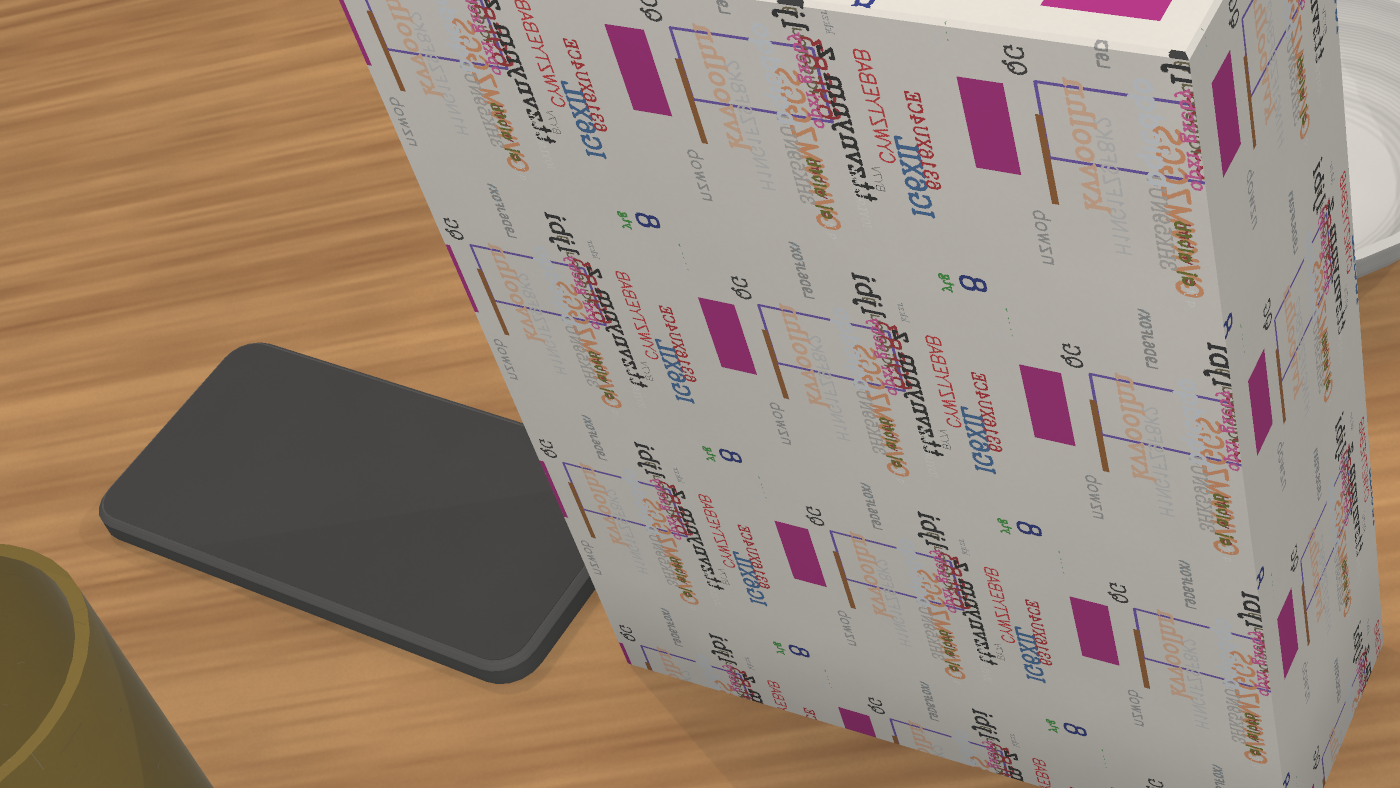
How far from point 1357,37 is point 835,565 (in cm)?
23.4

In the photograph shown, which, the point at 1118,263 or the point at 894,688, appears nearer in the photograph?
the point at 1118,263

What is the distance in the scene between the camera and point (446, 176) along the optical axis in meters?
0.450

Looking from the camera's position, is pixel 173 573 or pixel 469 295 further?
pixel 173 573

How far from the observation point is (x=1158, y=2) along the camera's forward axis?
0.350 meters

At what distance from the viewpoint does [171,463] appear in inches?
24.98

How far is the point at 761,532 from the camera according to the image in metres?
0.490

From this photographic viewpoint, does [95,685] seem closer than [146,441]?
Yes

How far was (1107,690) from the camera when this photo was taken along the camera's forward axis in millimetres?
472

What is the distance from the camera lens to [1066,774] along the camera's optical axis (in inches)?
19.80

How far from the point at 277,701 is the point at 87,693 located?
0.117 metres

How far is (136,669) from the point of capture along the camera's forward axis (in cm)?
59.9

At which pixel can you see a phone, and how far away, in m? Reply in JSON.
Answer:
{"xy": [361, 510], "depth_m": 0.606}

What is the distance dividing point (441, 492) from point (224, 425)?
0.237 feet

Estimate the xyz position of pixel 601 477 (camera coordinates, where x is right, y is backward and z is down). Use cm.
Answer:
(-2.0, -50.5, 1.7)

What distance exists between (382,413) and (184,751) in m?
0.138

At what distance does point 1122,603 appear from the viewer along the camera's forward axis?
44.7 centimetres

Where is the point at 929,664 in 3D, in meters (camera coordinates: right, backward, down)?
(0.047, -0.497, 0.055)
